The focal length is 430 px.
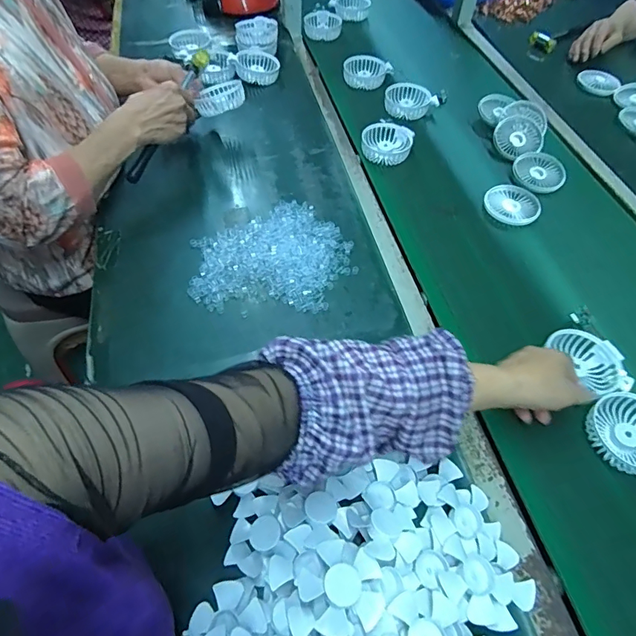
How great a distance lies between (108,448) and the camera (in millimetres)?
209

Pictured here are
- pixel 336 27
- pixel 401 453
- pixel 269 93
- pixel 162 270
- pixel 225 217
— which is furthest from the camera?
pixel 336 27

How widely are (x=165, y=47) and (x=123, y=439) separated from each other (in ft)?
3.571

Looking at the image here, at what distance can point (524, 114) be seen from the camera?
0.844 m

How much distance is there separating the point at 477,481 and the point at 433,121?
0.738m

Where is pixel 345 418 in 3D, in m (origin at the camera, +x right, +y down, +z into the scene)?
(0.021, 0.075, 0.324)

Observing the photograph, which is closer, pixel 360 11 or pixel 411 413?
pixel 411 413

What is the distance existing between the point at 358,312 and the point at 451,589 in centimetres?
32.8

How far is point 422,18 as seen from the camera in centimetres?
120.6

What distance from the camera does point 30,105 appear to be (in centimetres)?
57.8

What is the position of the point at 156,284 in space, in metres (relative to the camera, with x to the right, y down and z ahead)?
(-0.227, -0.046, 0.610)

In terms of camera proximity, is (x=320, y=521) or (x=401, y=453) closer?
(x=320, y=521)

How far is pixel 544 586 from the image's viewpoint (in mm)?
416

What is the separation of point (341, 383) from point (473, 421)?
0.245 metres

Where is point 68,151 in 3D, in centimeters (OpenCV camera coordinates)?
(-35.0, -23.4, 60.9)

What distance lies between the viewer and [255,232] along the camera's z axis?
2.177ft

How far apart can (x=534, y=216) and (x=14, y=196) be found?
0.753m

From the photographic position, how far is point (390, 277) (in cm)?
61.9

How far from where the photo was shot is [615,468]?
47.9 centimetres

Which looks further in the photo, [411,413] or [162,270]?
[162,270]

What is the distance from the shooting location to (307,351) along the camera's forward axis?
328 millimetres

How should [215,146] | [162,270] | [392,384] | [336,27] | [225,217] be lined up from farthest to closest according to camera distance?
[336,27], [215,146], [225,217], [162,270], [392,384]

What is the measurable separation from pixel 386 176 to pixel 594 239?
357 mm
